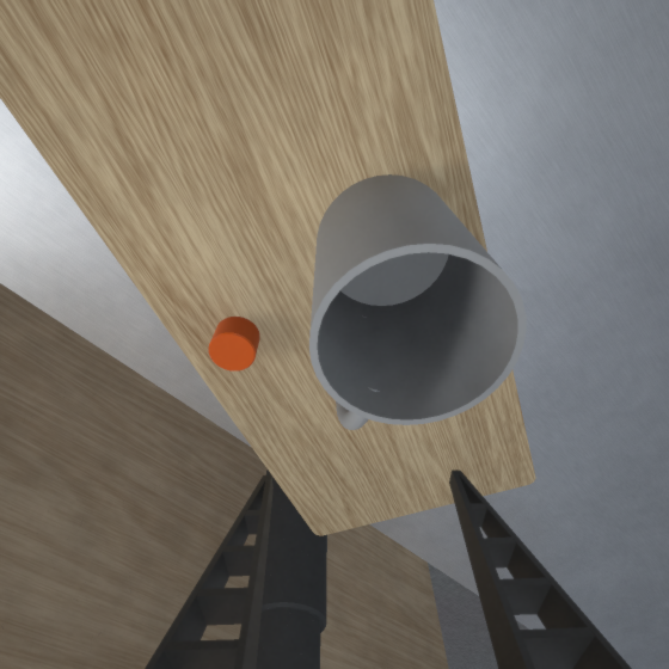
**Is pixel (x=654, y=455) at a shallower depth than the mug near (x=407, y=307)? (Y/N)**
N

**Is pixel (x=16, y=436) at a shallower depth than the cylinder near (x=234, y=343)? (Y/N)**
N

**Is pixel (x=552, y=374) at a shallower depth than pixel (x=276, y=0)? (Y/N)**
N

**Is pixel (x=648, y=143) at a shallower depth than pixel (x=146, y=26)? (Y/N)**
N

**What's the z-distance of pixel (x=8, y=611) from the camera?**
43.1 centimetres

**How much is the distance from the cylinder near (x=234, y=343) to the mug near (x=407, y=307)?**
10.8 centimetres

